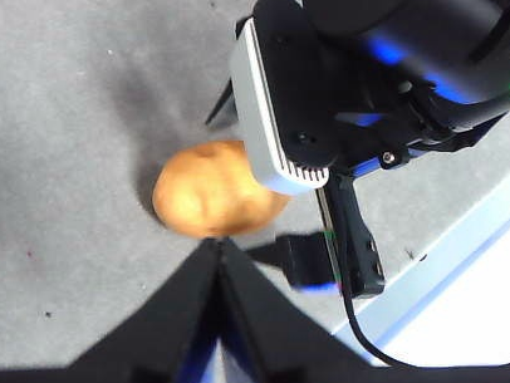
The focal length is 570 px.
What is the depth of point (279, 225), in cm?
40.3
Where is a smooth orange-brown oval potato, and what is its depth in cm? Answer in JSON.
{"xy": [209, 196], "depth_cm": 34.1}
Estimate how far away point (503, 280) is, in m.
0.467
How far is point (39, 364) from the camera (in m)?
0.312
